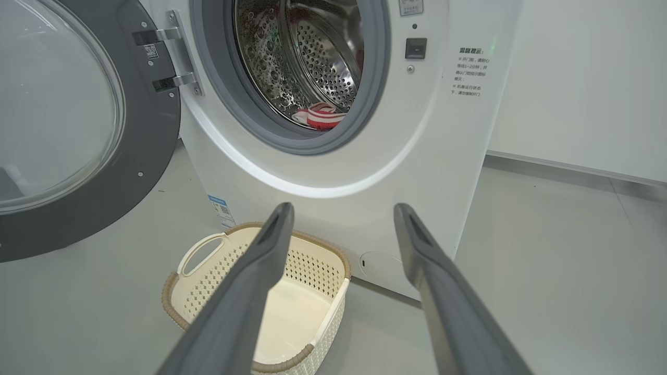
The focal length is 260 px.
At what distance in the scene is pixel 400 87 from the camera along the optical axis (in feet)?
1.018

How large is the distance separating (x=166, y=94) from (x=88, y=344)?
51.6 centimetres

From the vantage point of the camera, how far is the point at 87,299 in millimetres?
575

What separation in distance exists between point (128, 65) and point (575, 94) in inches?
39.78

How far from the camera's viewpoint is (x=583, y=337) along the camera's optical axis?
45.4 cm

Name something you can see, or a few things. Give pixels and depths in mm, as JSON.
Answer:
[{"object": "grey rubber seal", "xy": [375, 77], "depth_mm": 313}, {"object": "perforated steel drum", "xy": [312, 57], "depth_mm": 724}, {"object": "clothes", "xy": [323, 115], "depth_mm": 465}]

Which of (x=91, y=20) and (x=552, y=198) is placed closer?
(x=91, y=20)

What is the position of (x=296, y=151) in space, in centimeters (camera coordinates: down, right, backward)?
(-9.2, -6.3, -44.1)

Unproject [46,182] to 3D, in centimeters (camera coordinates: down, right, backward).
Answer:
(-3.1, -39.3, -33.5)

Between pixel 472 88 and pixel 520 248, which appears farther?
pixel 520 248

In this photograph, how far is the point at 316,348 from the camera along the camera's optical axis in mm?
352

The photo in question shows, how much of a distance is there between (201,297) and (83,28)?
1.448 feet

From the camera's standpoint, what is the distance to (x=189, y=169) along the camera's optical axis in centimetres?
105.5

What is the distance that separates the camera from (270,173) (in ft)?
1.663

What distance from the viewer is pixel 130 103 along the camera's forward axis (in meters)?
0.381

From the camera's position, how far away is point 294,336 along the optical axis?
0.487 m

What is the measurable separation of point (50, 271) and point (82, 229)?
468 millimetres

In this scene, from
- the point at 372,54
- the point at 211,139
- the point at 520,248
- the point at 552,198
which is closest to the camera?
the point at 372,54
